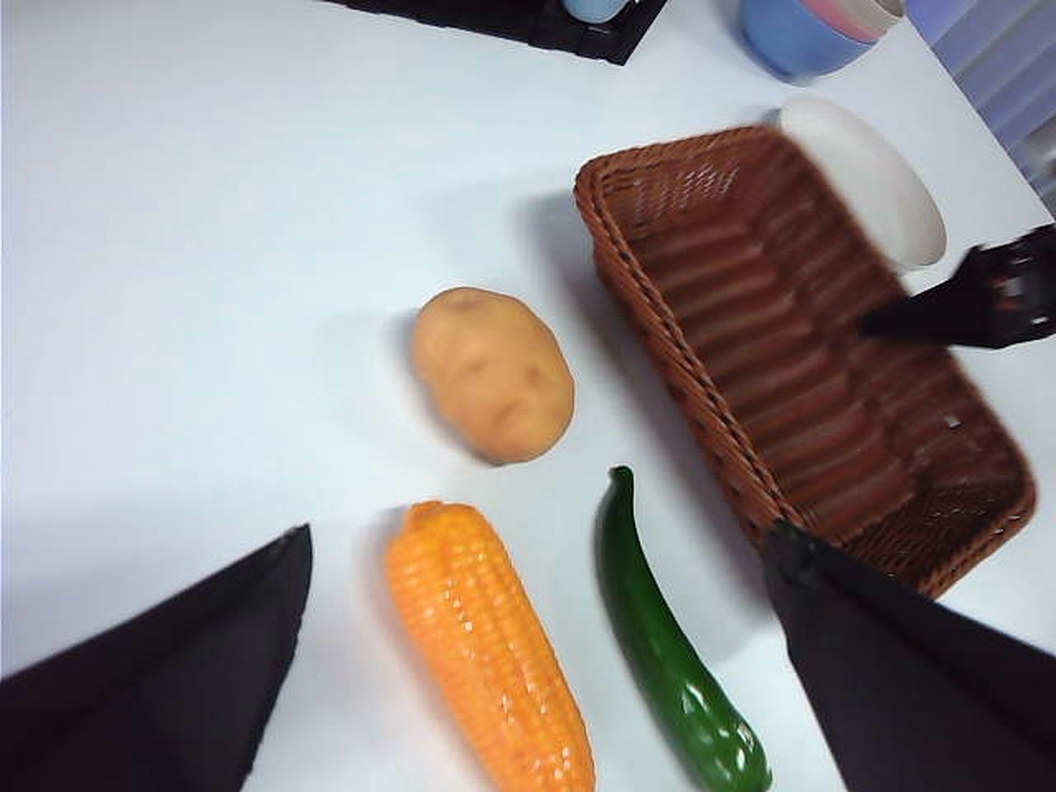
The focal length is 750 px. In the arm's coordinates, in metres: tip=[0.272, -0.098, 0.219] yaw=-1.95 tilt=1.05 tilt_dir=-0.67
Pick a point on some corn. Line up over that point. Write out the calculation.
Corn: at (487, 652)
Going straight down, the gripper lands at: (302, 754)
Gap right in the picture: about 0.052 m
Gap up in the picture: about 0.031 m
Picture right, in the arm's axes = (cos(yaw), sin(yaw)) = (cos(-1.95), sin(-1.95)) = (-0.370, -0.929)
Picture up, in the arm's axes = (-sin(yaw), cos(yaw)) = (0.929, -0.370)
Move = gap right * picture right + gap up * picture up = 0.052 * (-0.370, -0.929) + 0.031 * (0.929, -0.370) = (0.010, -0.060) m
New position = tip + move = (0.272, -0.098) + (0.010, -0.060) = (0.282, -0.158) m
Length of the move = sqrt(0.010^2 + (-0.060)^2) = 0.061 m
Lined up before moving (within 0.02 m)? 0.061 >= 0.02, so no
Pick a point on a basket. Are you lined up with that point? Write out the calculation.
Basket: at (792, 330)
Going straight down, the gripper lands at: (302, 754)
Gap right in the picture: about 0.270 m
Gap up in the picture: about 0.278 m
Picture right, in the arm's axes = (cos(yaw), sin(yaw)) = (cos(-1.95), sin(-1.95)) = (-0.370, -0.929)
Picture up, in the arm's axes = (-sin(yaw), cos(yaw)) = (0.929, -0.370)
Move = gap right * picture right + gap up * picture up = 0.270 * (-0.370, -0.929) + 0.278 * (0.929, -0.370) = (0.158, -0.354) m
New position = tip + move = (0.272, -0.098) + (0.158, -0.354) = (0.430, -0.452) m
Length of the move = sqrt(0.158^2 + (-0.354)^2) = 0.388 m
Lined up (within 0.02 m)? 0.388 >= 0.02, so no
